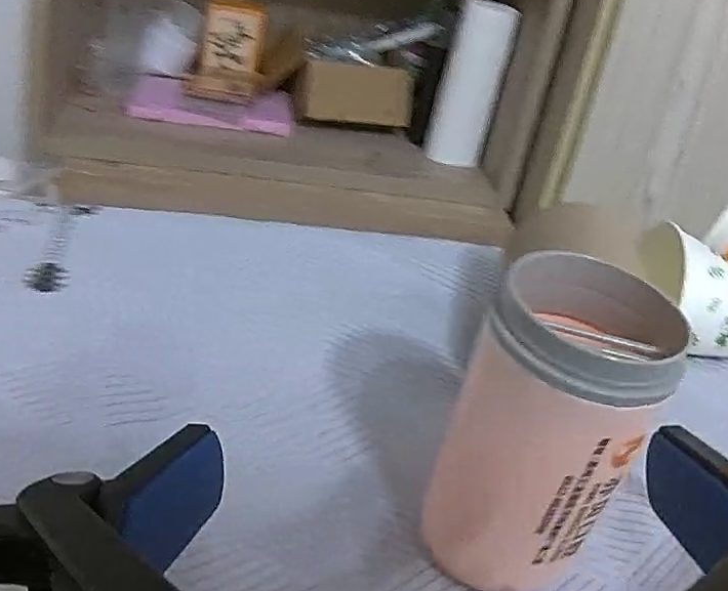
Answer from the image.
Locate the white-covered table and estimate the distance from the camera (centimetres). 172,364, 32.9 centimetres
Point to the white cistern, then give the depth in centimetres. I can't see the white cistern here.
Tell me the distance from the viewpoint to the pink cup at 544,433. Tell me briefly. 21.0 centimetres or so.
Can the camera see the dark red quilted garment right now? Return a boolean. False
